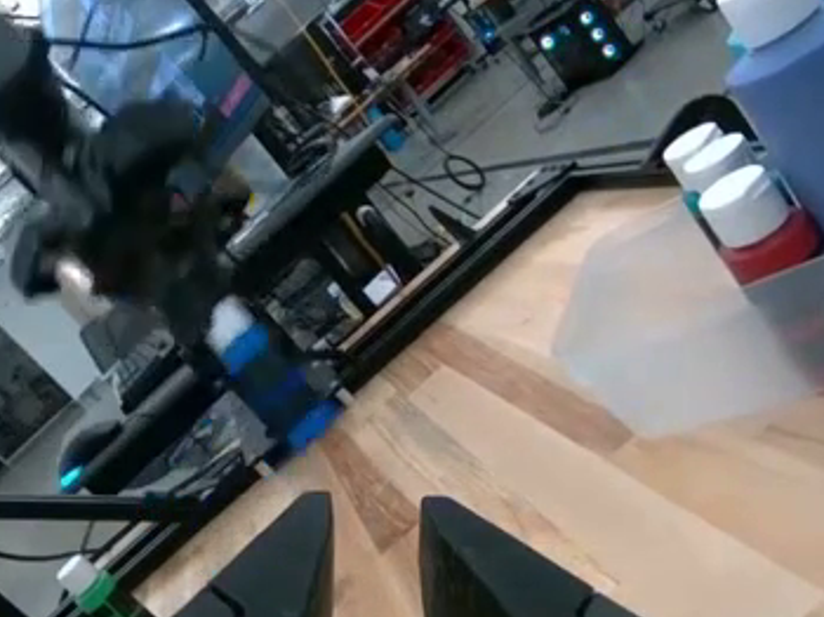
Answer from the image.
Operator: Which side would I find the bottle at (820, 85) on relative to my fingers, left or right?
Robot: Right.
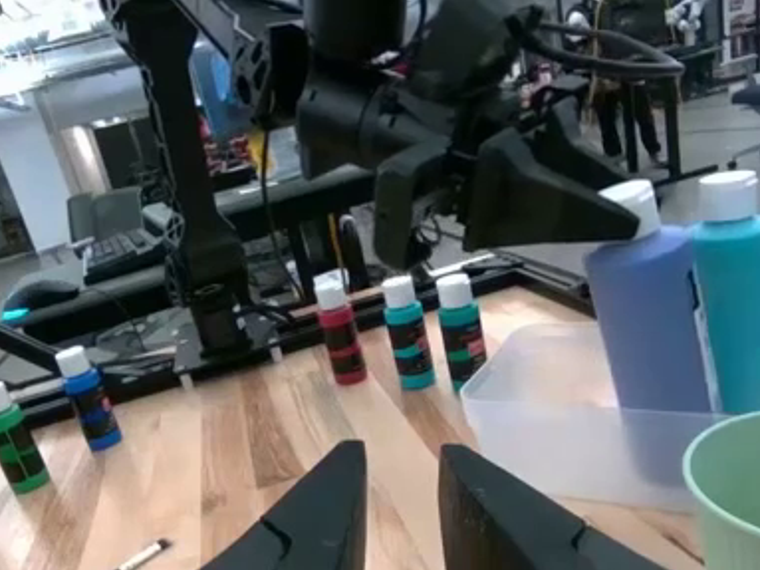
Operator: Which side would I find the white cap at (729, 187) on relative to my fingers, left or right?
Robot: Right.
